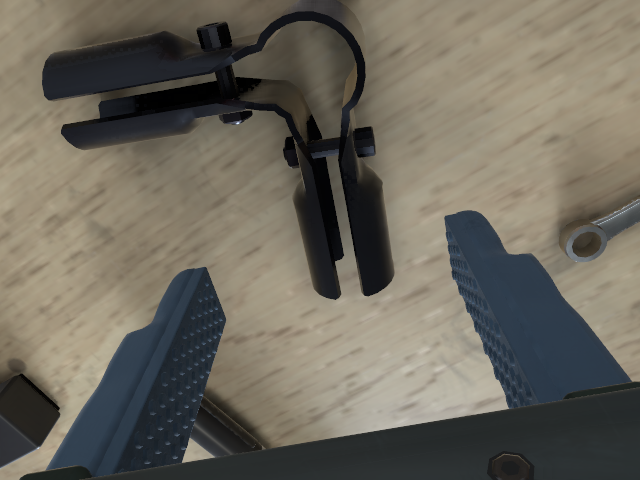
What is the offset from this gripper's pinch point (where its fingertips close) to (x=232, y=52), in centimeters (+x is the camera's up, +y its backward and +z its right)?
(6.3, 0.5, -2.8)

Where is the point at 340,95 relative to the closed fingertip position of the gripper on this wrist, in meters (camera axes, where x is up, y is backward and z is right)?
(0.061, -0.034, 0.005)

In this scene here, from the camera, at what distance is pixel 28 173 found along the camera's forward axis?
0.661 feet

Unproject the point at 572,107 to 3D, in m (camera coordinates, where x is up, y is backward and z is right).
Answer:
(0.048, -0.186, 0.092)

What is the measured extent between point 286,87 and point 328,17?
0.039 m

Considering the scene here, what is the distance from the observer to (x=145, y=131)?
16.4 cm

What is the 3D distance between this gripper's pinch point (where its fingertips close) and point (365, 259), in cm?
3.0

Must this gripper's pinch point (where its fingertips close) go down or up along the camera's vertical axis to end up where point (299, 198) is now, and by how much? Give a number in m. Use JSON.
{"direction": "up", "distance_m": 0.023}

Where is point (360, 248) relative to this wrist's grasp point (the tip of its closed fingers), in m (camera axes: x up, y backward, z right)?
(0.006, -0.024, 0.011)

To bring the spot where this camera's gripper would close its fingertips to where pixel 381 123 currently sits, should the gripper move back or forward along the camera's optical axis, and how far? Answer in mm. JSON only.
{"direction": "forward", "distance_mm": 38}

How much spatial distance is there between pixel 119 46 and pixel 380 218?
0.099m

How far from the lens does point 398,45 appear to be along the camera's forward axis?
0.178 m

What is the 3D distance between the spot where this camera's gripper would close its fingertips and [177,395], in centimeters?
5.7

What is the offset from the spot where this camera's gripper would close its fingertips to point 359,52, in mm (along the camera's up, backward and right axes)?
(60, 13, 8)

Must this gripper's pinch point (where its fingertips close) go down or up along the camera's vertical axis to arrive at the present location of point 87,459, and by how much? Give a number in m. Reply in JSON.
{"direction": "down", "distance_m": 0.029}

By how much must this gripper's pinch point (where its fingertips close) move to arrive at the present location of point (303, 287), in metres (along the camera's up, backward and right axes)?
(-0.012, -0.069, -0.010)

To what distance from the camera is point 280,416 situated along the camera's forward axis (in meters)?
0.254

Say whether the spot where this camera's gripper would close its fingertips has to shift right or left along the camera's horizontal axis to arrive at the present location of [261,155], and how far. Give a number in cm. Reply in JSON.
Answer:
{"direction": "left", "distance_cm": 2.5}

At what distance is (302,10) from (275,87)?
3.6 centimetres

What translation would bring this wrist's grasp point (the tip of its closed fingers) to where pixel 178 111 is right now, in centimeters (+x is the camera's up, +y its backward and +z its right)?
(4.8, -0.4, -4.6)
